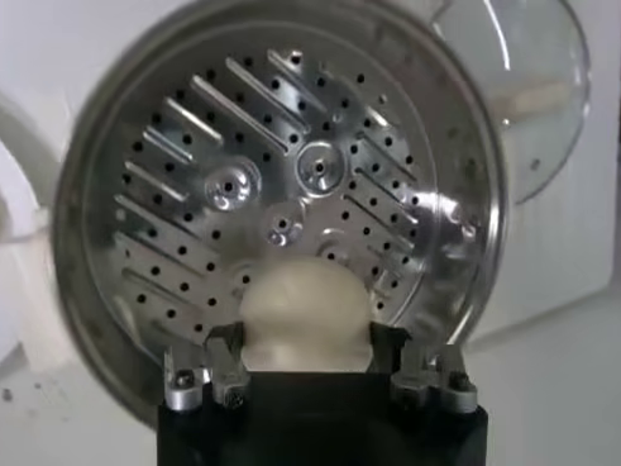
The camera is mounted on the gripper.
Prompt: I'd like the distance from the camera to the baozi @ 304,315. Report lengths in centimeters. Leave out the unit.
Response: 22.2

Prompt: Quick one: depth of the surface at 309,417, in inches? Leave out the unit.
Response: 5.5

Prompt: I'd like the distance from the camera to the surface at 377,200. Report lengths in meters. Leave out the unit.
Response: 0.348

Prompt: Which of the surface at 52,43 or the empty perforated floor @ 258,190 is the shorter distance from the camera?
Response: empty perforated floor @ 258,190

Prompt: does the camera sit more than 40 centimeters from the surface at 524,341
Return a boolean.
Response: true

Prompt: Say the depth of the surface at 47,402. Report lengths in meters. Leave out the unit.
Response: 0.429

